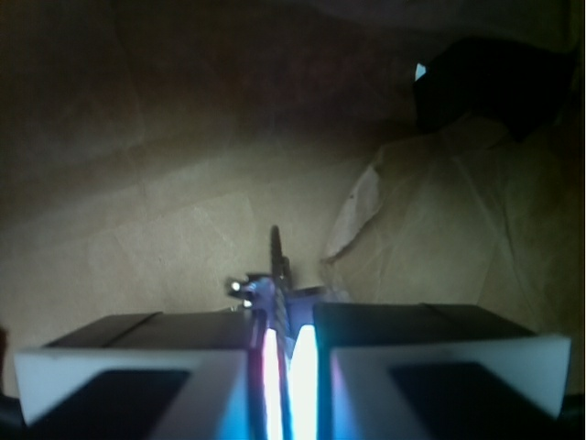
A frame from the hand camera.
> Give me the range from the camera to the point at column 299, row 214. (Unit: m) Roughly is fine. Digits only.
0.09
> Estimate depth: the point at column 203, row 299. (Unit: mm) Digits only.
80
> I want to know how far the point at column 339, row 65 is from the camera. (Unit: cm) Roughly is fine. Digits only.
9
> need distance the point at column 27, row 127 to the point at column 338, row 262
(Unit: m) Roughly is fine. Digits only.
0.09
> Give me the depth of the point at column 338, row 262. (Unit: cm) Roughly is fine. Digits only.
8
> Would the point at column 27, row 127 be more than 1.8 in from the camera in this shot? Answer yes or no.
Yes.
